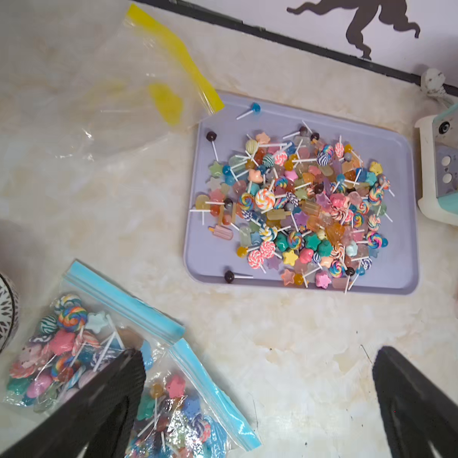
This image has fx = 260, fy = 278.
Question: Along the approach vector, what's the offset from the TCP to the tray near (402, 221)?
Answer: 0.326 m

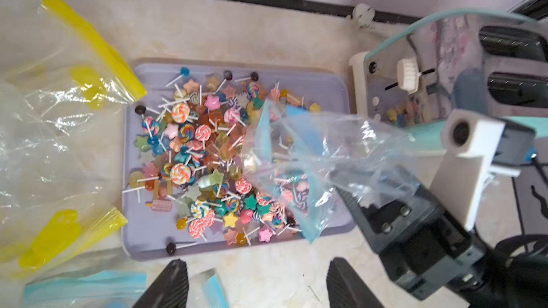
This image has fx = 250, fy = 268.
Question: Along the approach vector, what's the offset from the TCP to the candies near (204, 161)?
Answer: 0.236 m

